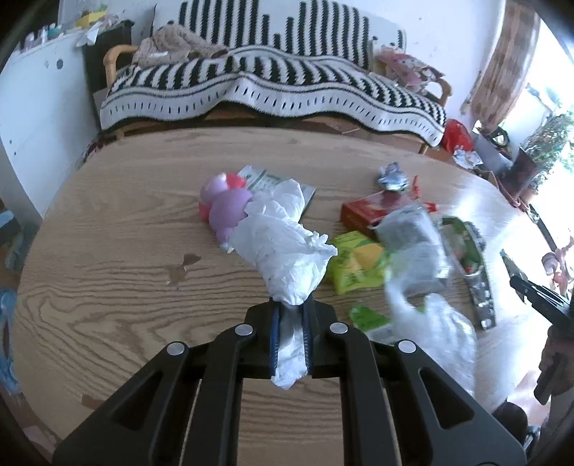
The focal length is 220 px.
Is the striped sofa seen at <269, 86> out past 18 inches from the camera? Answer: yes
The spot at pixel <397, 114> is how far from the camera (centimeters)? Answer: about 80.4 centimeters
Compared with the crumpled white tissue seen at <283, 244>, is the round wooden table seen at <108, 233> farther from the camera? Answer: yes
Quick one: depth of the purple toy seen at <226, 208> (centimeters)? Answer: about 21.4 centimeters
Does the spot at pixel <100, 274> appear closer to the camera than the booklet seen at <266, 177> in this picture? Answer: yes
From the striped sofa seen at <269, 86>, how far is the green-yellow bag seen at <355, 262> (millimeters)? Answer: about 747 millimeters
